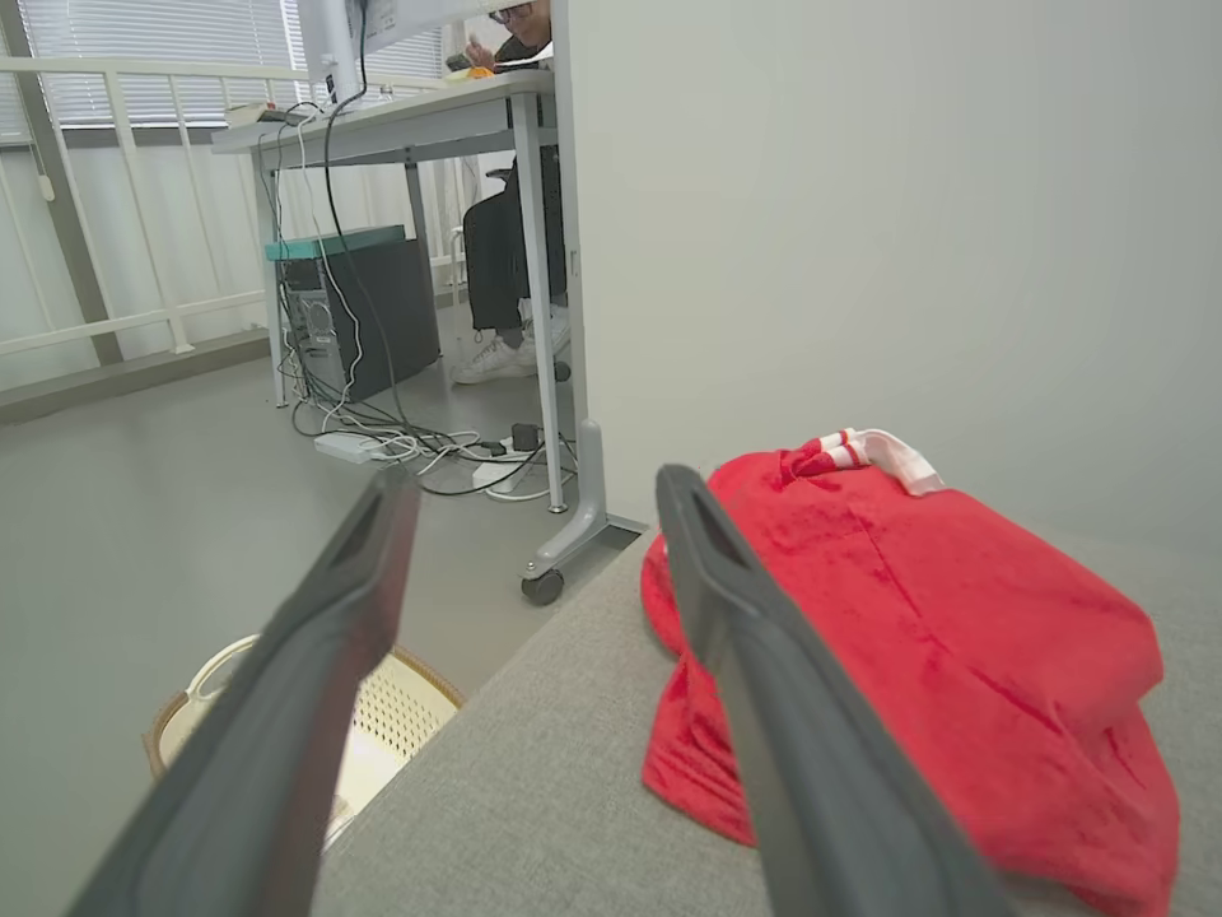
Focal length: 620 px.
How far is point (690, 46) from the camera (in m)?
0.728
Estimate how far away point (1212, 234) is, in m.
0.513
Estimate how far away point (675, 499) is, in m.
0.095
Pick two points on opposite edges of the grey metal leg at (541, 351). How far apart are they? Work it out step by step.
Real size ≈ 75.2 cm
Edges: (523, 94), (553, 511)
Size in pixels = √((553 - 523)² + (511 - 94)²) = 418 px
